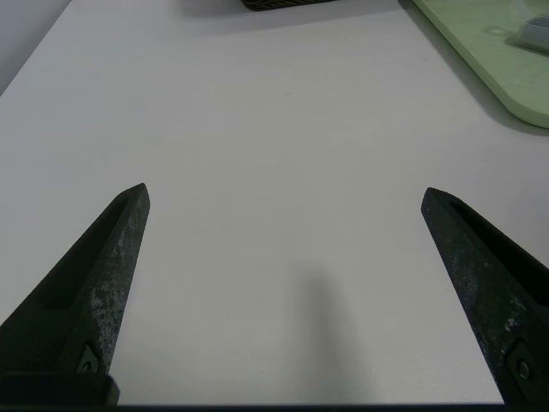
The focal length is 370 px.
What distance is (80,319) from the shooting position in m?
0.071

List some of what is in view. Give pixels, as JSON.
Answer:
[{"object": "dark basket", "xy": [279, 4]}]

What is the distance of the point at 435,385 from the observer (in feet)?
0.502

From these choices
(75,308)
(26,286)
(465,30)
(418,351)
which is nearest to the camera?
(75,308)

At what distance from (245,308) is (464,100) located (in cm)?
22.2

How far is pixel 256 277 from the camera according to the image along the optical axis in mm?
193

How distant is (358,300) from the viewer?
0.593 feet

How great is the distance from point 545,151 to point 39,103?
0.405 m

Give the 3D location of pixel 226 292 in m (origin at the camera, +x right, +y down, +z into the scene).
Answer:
(-0.025, 0.044, 0.189)

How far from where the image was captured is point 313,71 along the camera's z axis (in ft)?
1.061

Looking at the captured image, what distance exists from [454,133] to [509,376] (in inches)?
7.97

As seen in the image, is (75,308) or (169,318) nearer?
(75,308)

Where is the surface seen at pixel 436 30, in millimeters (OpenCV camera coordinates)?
(151, -163, 350)

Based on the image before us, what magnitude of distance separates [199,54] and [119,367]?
304mm

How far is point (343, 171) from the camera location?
0.784 feet

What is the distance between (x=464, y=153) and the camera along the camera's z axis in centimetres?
24.0

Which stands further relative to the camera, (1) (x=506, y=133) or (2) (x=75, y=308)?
(1) (x=506, y=133)

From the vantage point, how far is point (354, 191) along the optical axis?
0.745ft
